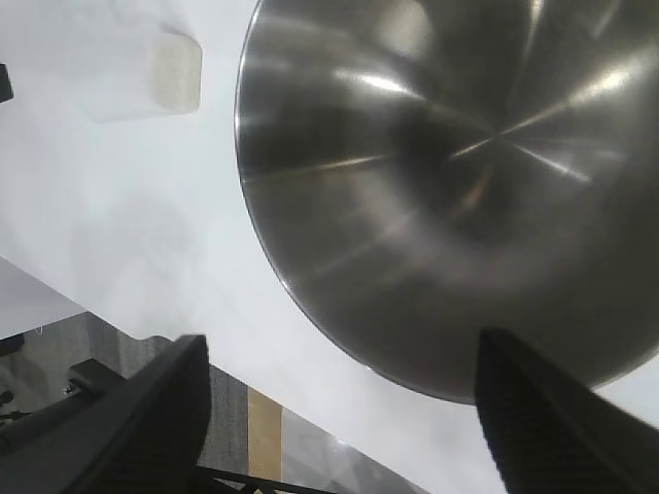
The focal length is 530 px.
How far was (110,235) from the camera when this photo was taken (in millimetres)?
467

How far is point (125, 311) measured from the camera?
476 mm

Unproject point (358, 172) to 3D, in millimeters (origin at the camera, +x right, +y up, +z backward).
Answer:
(13, 32, -263)

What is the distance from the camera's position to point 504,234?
243 mm

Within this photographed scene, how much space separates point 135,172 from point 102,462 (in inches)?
15.35

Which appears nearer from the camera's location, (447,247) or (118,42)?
(447,247)

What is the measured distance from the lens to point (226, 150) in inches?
14.40

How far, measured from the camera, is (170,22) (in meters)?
0.364

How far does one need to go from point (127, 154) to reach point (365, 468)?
0.990 ft

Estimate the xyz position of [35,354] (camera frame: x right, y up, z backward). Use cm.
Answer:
(-123.7, -49.6, -222.0)

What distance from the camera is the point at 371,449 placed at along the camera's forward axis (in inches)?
13.69

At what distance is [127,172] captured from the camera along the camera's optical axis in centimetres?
43.6

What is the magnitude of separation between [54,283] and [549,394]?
546 mm

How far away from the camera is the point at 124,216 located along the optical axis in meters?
0.450

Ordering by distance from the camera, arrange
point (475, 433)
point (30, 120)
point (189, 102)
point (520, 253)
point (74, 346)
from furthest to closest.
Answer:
point (74, 346), point (30, 120), point (189, 102), point (475, 433), point (520, 253)

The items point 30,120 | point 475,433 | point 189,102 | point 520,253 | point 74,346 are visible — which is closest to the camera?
point 520,253

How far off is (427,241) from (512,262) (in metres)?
0.040

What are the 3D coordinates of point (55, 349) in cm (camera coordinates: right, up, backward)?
(-110.5, -45.3, -212.1)

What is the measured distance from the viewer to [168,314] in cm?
44.1

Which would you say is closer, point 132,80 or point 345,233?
point 345,233

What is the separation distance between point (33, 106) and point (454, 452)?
0.471m

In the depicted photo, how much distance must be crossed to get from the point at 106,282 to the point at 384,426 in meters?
0.292

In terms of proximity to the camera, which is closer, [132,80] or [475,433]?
[475,433]
